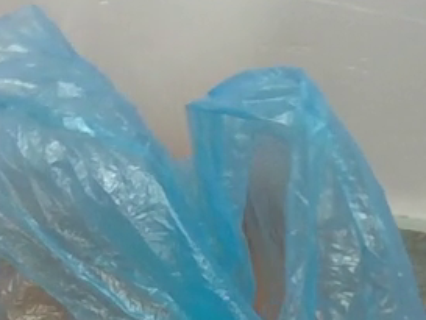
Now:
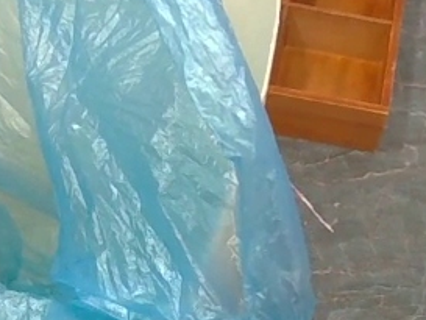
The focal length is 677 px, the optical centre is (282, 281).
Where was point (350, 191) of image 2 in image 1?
out of view
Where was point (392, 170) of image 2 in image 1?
out of view
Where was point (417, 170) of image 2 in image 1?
out of view
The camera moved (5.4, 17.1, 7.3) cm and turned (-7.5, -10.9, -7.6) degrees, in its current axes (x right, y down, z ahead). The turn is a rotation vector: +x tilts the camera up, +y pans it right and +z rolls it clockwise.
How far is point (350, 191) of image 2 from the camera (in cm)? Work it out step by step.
In image 1: out of view, so can't triangulate
Depth by eye ≈ 50.7 cm
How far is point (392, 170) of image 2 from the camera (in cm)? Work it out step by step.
In image 1: out of view, so can't triangulate
Depth by eye ≈ 51.8 cm
